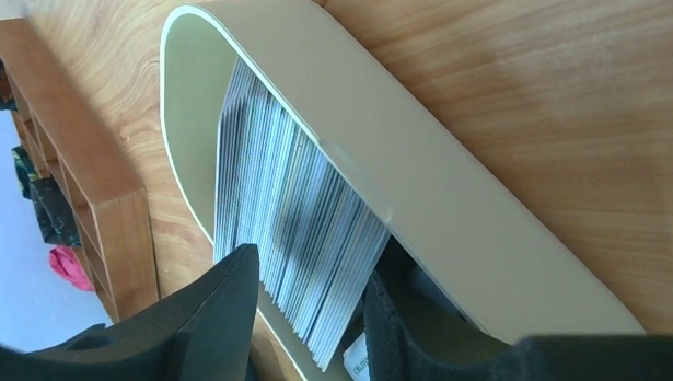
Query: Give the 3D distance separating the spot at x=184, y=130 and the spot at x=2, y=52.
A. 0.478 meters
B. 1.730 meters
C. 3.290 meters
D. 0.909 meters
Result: A
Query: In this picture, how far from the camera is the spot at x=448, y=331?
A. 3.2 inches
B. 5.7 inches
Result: A
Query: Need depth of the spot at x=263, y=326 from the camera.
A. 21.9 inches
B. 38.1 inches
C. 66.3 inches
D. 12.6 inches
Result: D
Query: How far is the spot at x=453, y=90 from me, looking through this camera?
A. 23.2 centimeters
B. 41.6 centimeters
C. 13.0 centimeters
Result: C
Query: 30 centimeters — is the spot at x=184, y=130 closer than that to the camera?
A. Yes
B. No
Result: A
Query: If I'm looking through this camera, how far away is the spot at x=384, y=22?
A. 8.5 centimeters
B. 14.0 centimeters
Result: B
